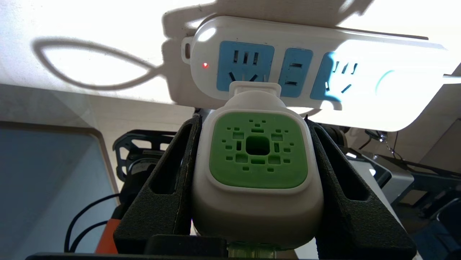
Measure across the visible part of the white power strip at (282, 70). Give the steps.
Actual size ≈ 19.5 cm
Edge pixels: (182, 58), (438, 89)
Apparent size = √((438 − 182)² + (89 − 58)²) = 258 px
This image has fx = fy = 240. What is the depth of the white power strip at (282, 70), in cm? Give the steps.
Depth = focal length × actual size ÷ apparent size = 240 × 19.5 ÷ 258 = 18.1 cm
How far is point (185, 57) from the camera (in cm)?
18.5
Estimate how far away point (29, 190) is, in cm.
102.0
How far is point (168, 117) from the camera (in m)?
1.197
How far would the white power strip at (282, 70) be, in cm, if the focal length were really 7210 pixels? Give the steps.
Depth = focal length × actual size ÷ apparent size = 7210 × 19.5 ÷ 258 = 544.9 cm
